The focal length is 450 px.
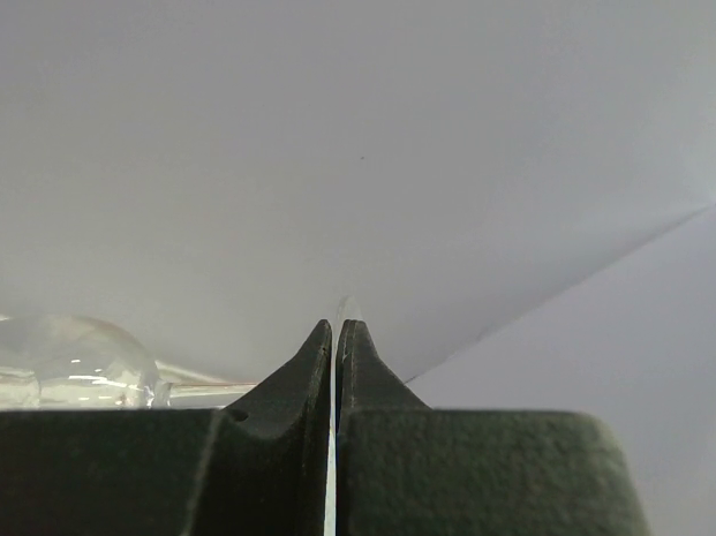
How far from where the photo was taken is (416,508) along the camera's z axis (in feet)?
0.097

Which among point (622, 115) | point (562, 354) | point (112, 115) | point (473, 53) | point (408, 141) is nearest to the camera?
point (112, 115)

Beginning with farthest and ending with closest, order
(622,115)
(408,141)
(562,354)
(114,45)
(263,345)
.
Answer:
(562,354)
(263,345)
(622,115)
(408,141)
(114,45)

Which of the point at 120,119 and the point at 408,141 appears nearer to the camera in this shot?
the point at 120,119

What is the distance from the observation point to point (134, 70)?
41.8 centimetres

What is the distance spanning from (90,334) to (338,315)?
1.270 ft

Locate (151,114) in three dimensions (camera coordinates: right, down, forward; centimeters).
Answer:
(-20.7, -15.4, 45.3)

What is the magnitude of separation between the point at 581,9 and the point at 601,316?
62.5 cm

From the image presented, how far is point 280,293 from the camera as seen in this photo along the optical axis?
0.722 meters

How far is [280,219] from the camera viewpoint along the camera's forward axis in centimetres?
60.5

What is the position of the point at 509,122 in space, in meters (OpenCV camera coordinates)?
(0.194, -0.186, 0.579)

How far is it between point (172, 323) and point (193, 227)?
0.683ft

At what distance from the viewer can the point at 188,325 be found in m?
0.722

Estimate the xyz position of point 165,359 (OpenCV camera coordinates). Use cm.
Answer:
(-33.0, 15.6, 77.2)

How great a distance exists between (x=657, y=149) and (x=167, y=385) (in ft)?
2.908

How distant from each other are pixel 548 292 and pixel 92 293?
0.843 m

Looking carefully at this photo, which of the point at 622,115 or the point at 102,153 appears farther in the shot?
the point at 622,115

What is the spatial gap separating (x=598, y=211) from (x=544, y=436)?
864 mm

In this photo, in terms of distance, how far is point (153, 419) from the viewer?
0.110ft

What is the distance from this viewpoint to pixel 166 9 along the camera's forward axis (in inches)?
15.23

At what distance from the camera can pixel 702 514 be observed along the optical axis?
2.329 ft

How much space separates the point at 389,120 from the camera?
53.1cm

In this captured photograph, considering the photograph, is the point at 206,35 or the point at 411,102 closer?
the point at 206,35
